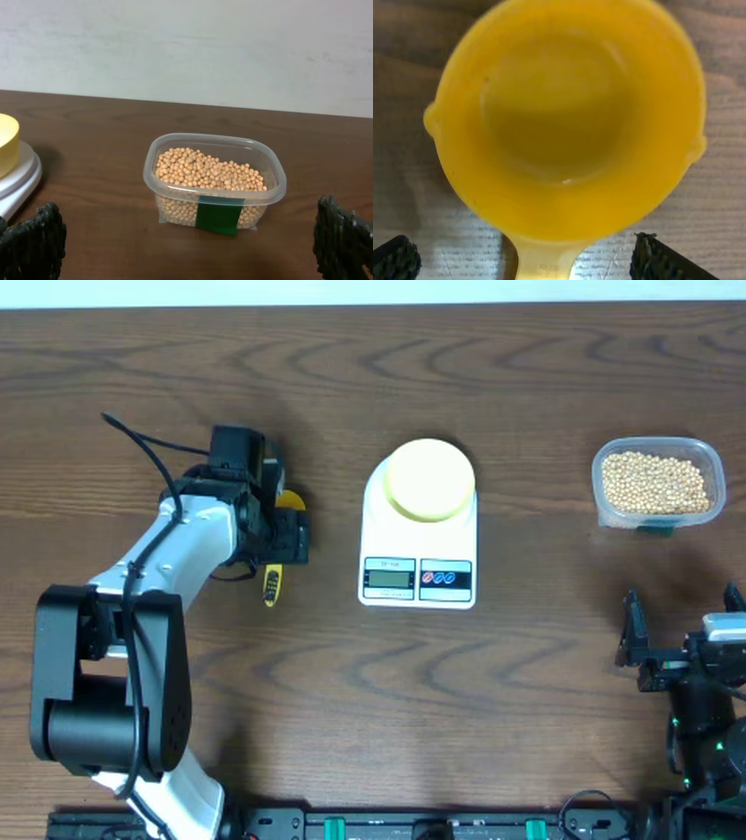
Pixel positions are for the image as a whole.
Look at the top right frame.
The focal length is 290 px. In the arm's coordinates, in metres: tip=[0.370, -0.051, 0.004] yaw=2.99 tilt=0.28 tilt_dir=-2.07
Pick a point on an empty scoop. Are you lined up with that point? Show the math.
Empty scoop: pixel (565, 118)
Where the gripper would land: (524, 252)
Offset right in the picture: about 0.013 m
Offset up in the picture: about 0.045 m
Picture right, in the arm's axes = (cos(yaw), sin(yaw)) = (cos(2.99), sin(2.99)) = (-0.989, 0.151)
Picture up, in the arm's axes = (-sin(yaw), cos(yaw)) = (-0.151, -0.989)
Move = offset right * picture right + offset up * picture up = 0.013 * (-0.989, 0.151) + 0.045 * (-0.151, -0.989) = (-0.020, -0.043) m
New position = tip + move = (0.370, -0.051) + (-0.020, -0.043) = (0.350, -0.094) m
Distance to move = sqrt((-0.020)^2 + (-0.043)^2) = 0.047 m
Lined up (within 0.02 m)? 0.047 >= 0.02, so no
